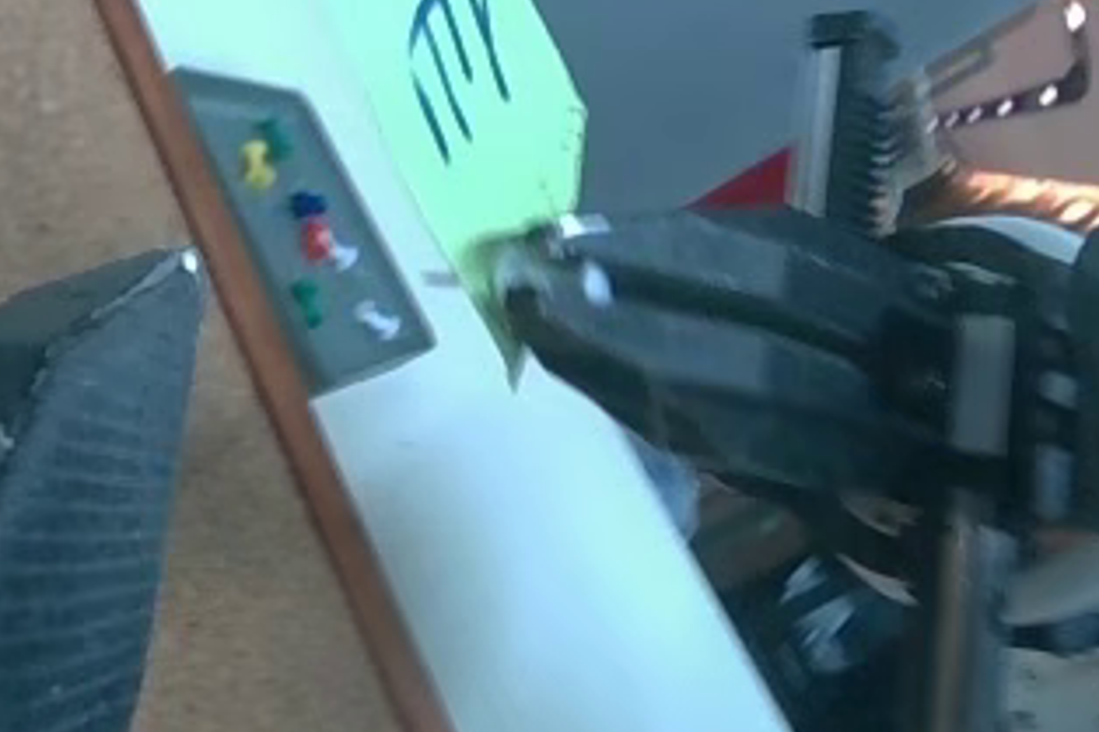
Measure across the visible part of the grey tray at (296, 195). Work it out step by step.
Actual span ≈ 9.5 cm
Opposite edges: (247, 80), (374, 373)
Span in the image = √((374 - 247)² + (373 - 80)²) = 319 px
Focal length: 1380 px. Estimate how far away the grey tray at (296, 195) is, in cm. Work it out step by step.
Depth = focal length × actual span / span in the image = 1380 × 9.5 / 319 = 41.1 cm
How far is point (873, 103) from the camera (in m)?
0.219
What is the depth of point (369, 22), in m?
0.155
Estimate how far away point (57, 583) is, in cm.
7.4
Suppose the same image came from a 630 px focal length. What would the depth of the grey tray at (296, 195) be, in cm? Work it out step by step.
Depth = focal length × actual span / span in the image = 630 × 9.5 / 319 = 18.8 cm
